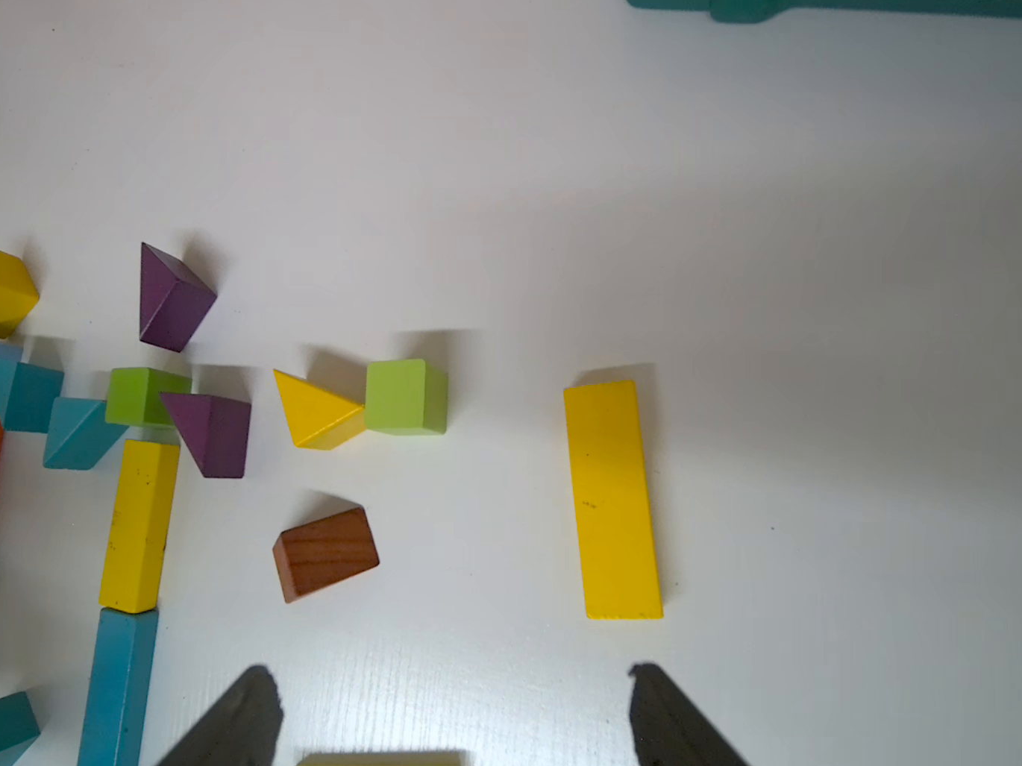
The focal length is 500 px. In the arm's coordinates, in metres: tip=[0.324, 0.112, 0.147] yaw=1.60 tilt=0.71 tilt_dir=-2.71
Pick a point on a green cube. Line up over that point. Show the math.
Green cube: at (405, 397)
Going straight down, the gripper lands at: (545, 590)
Error right in the image ≈ -0.057 m
Error up in the image ≈ 0.080 m
Image right, in the arm's axes = (cos(yaw), sin(yaw)) = (cos(1.60), sin(1.60)) = (-0.029, 1.000)
Image up, in the arm's axes = (-sin(yaw), cos(yaw)) = (-1.000, -0.029)
Move = error right * image right + error up * image up = -0.057 * (-0.029, 1.000) + 0.080 * (-1.000, -0.029) = (-0.078, -0.059) m
Goal = tip + move = (0.324, 0.112) + (-0.078, -0.059) = (0.246, 0.053) m
Length of the move = sqrt((-0.078)^2 + (-0.059)^2) = 0.098 m
Lined up before the move (within 0.02 m)? 0.098 >= 0.02, so no
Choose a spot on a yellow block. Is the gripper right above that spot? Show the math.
Yellow block: at (619, 583)
Going straight down, the gripper lands at: (545, 590)
Error right in the image ≈ 0.031 m
Error up in the image ≈ 0.006 m
Image right, in the arm's axes = (cos(yaw), sin(yaw)) = (cos(1.60), sin(1.60)) = (-0.029, 1.000)
Image up, in the arm's axes = (-sin(yaw), cos(yaw)) = (-1.000, -0.029)
Move = error right * image right + error up * image up = 0.031 * (-0.029, 1.000) + 0.006 * (-1.000, -0.029) = (-0.007, 0.031) m
Goal = tip + move = (0.324, 0.112) + (-0.007, 0.031) = (0.317, 0.143) m
Length of the move = sqrt((-0.007)^2 + 0.031^2) = 0.032 m
Lined up (within 0.02 m)? 0.032 >= 0.02, so no
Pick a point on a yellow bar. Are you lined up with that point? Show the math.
Yellow bar: at (151, 459)
Going straight down, the gripper lands at: (545, 590)
Error right in the image ≈ -0.226 m
Error up in the image ≈ 0.059 m
Image right, in the arm's axes = (cos(yaw), sin(yaw)) = (cos(1.60), sin(1.60)) = (-0.029, 1.000)
Image up, in the arm's axes = (-sin(yaw), cos(yaw)) = (-1.000, -0.029)
Move = error right * image right + error up * image up = -0.226 * (-0.029, 1.000) + 0.059 * (-1.000, -0.029) = (-0.052, -0.228) m
Goal = tip + move = (0.324, 0.112) + (-0.052, -0.228) = (0.272, -0.116) m
Length of the move = sqrt((-0.052)^2 + (-0.228)^2) = 0.234 m
Lined up (within 0.02 m)? 0.234 >= 0.02, so no
